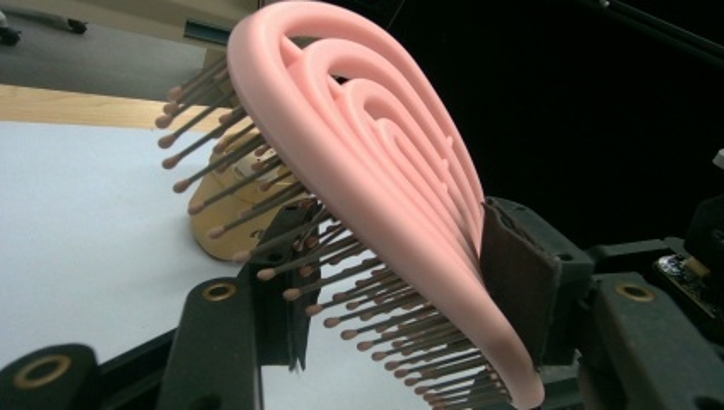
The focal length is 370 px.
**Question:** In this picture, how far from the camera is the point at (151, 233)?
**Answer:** 27 centimetres

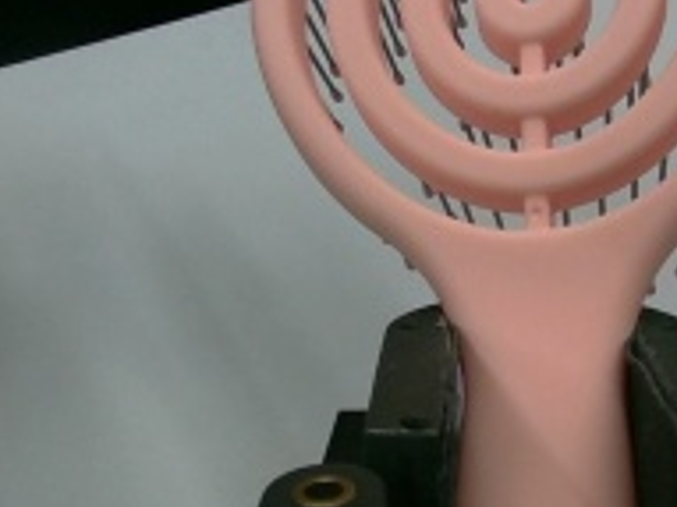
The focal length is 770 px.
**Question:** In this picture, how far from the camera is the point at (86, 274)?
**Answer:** 32 centimetres

